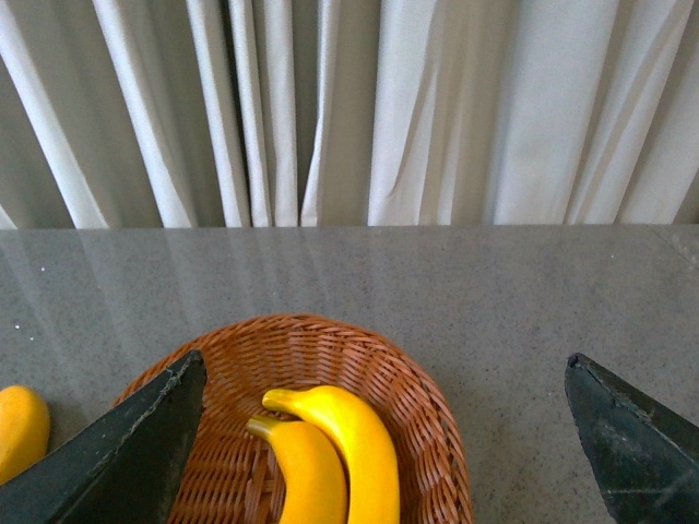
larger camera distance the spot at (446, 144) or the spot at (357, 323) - The spot at (446, 144)
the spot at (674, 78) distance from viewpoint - 51.5 cm
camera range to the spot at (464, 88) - 53.4 cm
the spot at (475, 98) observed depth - 55.1 cm
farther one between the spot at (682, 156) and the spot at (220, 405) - The spot at (682, 156)
